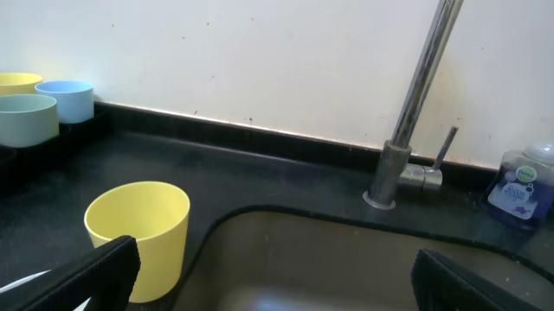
[request] Which way does the blue soap bottle at pixel (524, 187) slide in the picture if it's pulled toward the faucet at pixel (415, 112), right or left?
[reply] left
[request] Imagine looking back at the camera from the far side of the scene. Would the faucet at pixel (415, 112) be on your right or left compared to the blue soap bottle at pixel (524, 187)?
[reply] right
